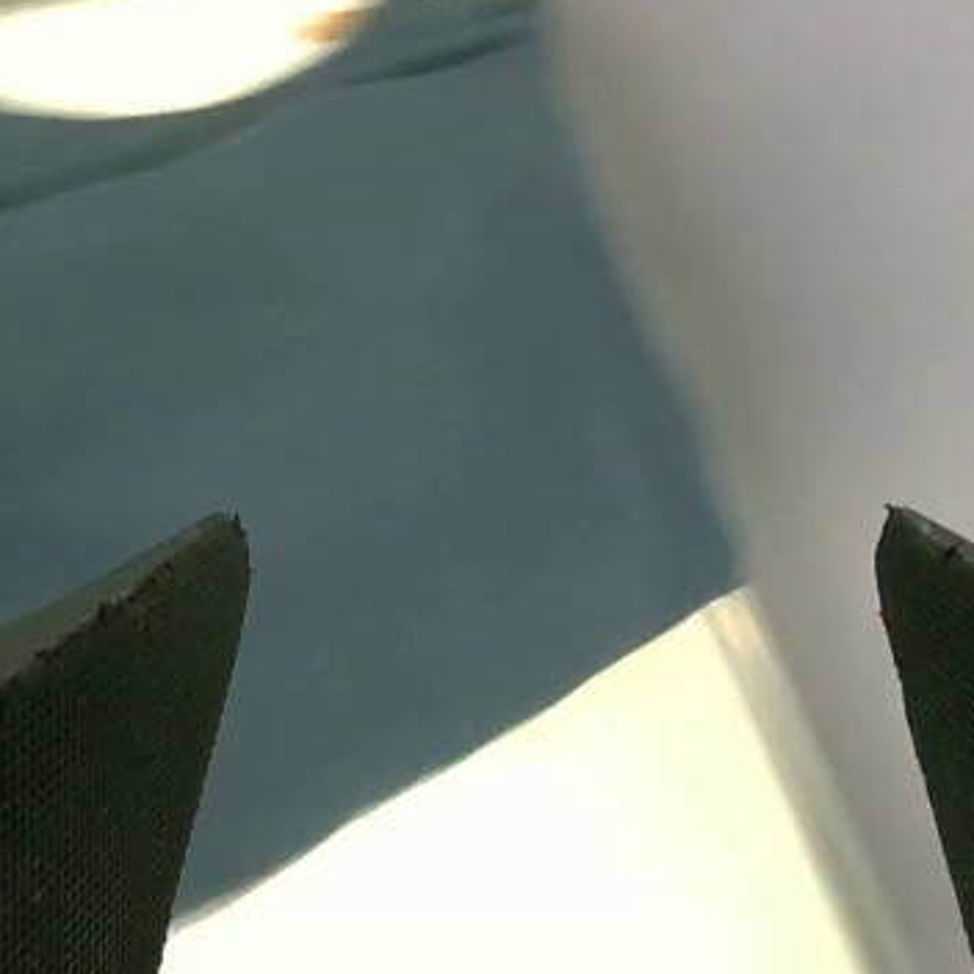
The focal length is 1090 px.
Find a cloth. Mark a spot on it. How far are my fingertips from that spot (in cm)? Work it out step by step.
Where the fingertips would meet: at (562, 514), depth ≈ 14.9 cm
Cloth: at (319, 308), depth ≈ 35.2 cm
Ahead = object depth - fingertip depth = 35.2 - 14.9 = 20.3 cm
Right of the fingertips ≈ -8.0 cm
Down from the fingertips ≈ -4.2 cm
Total distance = sqrt(ahead^2 + right^2 + down^2) = sqrt(20.3^2 + (-8.0)^2 + (-4.2)^2) = 22.2 cm
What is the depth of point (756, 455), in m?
0.424
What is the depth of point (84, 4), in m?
0.333
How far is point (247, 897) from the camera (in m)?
0.321
